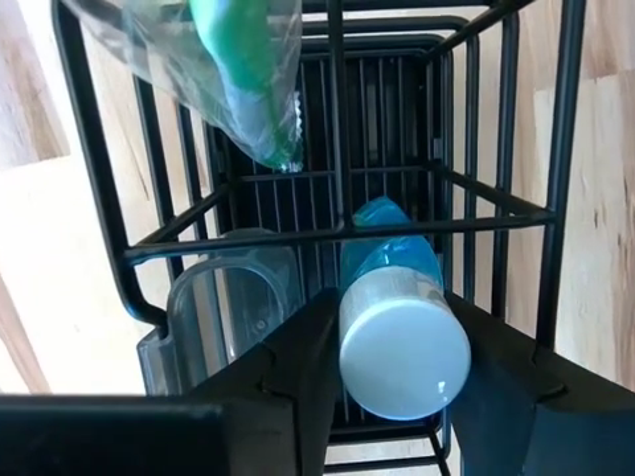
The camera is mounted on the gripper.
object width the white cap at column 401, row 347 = 2.3 cm
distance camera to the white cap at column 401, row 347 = 7.6 cm
